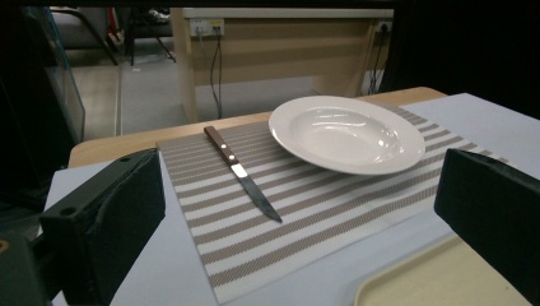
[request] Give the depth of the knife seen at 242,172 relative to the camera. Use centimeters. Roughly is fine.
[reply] 34 centimeters
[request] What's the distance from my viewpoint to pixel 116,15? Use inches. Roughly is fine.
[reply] 130 inches
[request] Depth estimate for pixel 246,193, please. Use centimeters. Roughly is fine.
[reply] 32 centimeters
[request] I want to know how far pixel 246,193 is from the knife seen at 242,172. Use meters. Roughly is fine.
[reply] 0.03 meters
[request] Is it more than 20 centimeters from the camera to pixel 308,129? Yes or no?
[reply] yes
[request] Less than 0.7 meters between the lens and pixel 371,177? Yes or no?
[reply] yes
